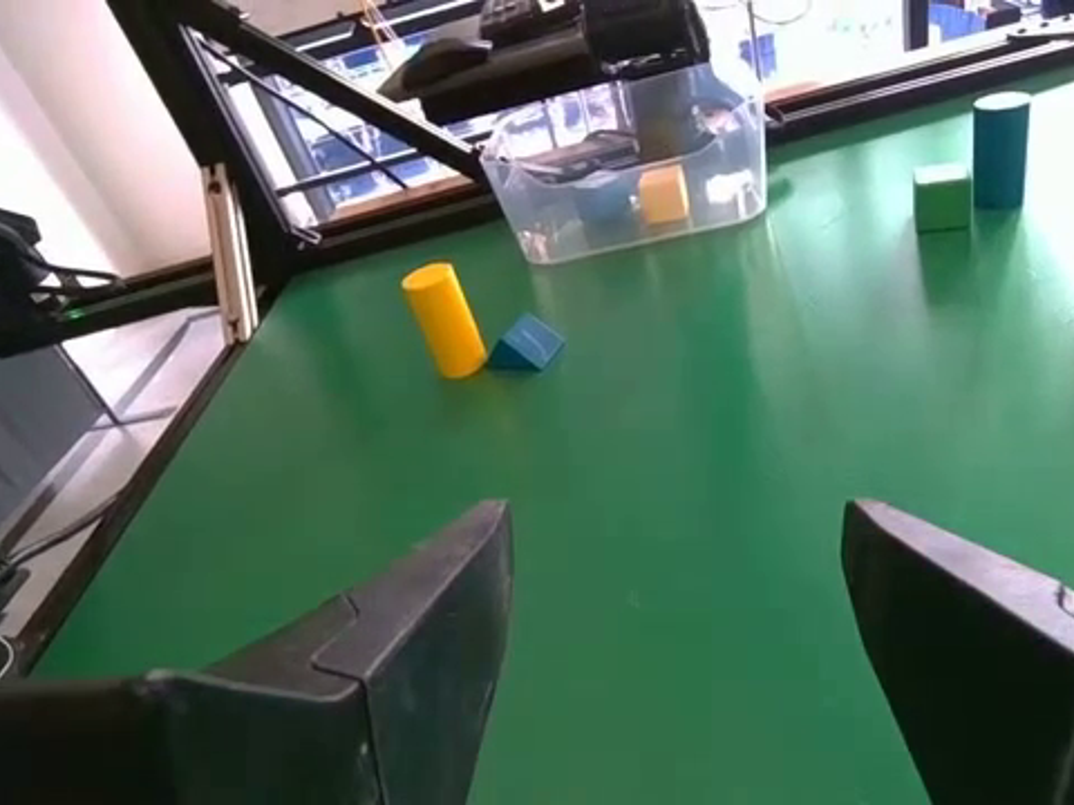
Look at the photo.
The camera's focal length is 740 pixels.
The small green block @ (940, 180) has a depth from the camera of 17 inches.
